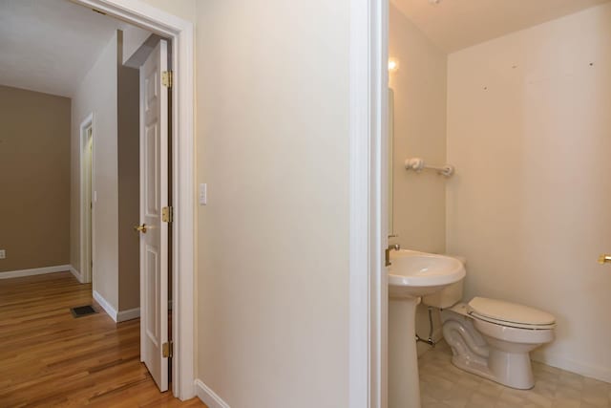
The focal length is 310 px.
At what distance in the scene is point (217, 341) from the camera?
160cm

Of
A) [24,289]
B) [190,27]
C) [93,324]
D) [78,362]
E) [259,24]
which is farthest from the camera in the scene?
[24,289]

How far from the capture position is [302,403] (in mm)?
1134

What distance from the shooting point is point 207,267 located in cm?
166

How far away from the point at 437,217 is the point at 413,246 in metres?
0.47

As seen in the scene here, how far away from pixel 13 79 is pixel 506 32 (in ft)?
17.6

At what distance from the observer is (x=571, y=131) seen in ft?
6.74

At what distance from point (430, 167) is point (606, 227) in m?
1.11

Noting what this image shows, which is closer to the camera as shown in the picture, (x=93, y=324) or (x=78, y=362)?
(x=78, y=362)

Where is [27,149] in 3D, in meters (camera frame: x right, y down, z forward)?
(-3.84, -0.75, 4.27)

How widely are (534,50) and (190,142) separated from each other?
2415mm

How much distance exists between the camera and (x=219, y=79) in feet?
5.04

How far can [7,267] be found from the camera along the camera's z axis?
165 inches

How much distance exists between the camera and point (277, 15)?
1207mm

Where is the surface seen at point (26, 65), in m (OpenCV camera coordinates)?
(-3.09, -1.53, 3.42)

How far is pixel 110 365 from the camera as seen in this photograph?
81.4 inches

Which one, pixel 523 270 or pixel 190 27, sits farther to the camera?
pixel 523 270

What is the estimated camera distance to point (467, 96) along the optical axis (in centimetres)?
247

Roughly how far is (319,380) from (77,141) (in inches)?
184

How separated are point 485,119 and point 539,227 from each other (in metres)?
0.88

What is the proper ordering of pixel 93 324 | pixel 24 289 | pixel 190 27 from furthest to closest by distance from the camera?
1. pixel 24 289
2. pixel 93 324
3. pixel 190 27

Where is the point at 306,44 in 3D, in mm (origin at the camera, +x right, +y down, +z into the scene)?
(5, -564, 1095)

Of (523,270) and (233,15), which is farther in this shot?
(523,270)
